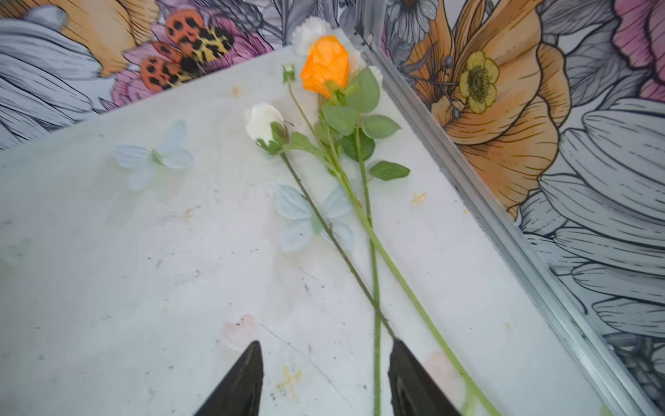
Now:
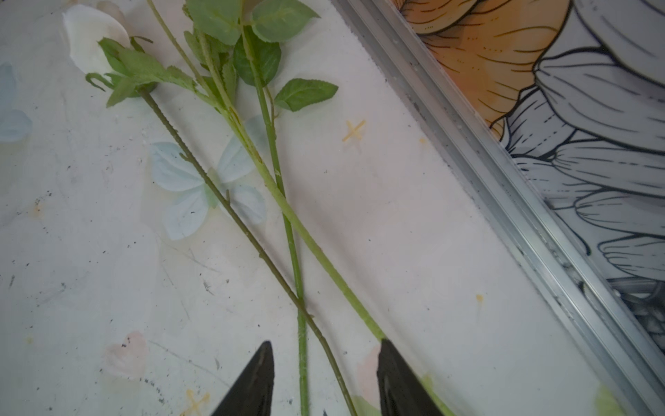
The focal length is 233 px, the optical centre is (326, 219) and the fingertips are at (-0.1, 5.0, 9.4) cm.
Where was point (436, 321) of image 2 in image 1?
[477, 338]
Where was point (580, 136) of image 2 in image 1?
[570, 224]
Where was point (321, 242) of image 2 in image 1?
[398, 267]
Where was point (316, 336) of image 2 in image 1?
[390, 335]
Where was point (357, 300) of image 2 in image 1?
[425, 312]
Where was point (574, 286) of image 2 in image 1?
[581, 337]
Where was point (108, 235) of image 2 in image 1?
[237, 241]
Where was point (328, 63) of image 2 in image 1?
[403, 154]
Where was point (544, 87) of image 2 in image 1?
[545, 191]
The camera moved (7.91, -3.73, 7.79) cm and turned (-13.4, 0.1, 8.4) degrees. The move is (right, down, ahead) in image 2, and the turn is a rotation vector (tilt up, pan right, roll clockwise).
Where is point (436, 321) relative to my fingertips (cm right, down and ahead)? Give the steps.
Same point in image 1: (477, 338)
Lens distortion: small
With the camera's turn undone = (477, 338) rotated by (13.4, -0.1, -8.4) degrees = (476, 255)
Disparity in y = 255 - 321 = -66 px
Pixels from centre = 255 - 219 = 36 px
Depth = (focal length · move down - pixels from centre · move ahead) / disparity = (233 · (-3.73) - 36 · 7.79) / (-66) = (-869.09 - 280.44) / (-66) = -1149.53 / (-66) = 17.4 cm
Right of the camera ≈ 8.2 cm
Down from the camera ≈ 7.1 cm
From the fingertips = (right, down, depth) - fingertips = (8.2, 7.1, 17.4) - (-0.1, 5.0, 9.4) = (8.3, 2.1, 8.0) cm
If I closed now, would that point be between the fingertips? no
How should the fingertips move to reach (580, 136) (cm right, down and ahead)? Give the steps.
Same point in image 1: (570, 224)
Lens distortion: small
With the camera's turn undone = (570, 224) rotated by (13.4, -0.1, -8.4) degrees = (573, 131)
Disparity in x = 573 - 580 = -7 px, too small to triangulate
Depth by eye ≈ 16.4 cm
Right of the camera ≈ 17.9 cm
Down from the camera ≈ -5.6 cm
From the fingertips = (right, down, depth) - fingertips = (17.9, -5.6, 16.4) - (-0.1, 5.0, 9.4) = (18.0, -10.6, 7.0) cm
If I closed now, would that point be between the fingertips? no
